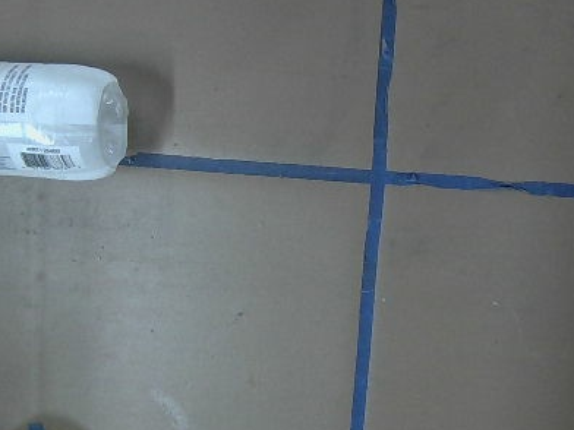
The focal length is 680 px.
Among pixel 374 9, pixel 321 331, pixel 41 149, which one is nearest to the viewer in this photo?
pixel 41 149

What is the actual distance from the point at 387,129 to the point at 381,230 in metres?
0.07

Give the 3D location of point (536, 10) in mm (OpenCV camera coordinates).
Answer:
(173, -142, 455)

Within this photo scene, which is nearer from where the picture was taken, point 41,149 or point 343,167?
point 41,149

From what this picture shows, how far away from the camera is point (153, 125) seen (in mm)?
498

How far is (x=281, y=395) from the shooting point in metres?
0.51

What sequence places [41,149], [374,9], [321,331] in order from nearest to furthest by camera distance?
1. [41,149]
2. [374,9]
3. [321,331]

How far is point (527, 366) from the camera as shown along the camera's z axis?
1.602 feet

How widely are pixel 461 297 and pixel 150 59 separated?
0.926 ft

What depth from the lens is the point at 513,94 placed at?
0.46 metres

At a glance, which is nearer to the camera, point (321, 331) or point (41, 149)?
point (41, 149)

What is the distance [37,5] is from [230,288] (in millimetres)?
242

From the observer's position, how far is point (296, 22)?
476mm

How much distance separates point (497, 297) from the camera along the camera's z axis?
1.589 ft

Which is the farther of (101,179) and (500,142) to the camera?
(101,179)

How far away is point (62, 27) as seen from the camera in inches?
19.56

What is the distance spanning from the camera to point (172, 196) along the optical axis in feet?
1.65

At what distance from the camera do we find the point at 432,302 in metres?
0.49

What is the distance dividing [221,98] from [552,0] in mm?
241

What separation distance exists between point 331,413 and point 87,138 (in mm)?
263

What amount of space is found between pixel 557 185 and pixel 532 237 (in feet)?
0.14

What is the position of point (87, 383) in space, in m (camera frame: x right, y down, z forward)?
(-0.150, 0.128, 0.530)

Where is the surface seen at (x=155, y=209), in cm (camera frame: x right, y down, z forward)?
(-9.5, -0.4, 50.6)
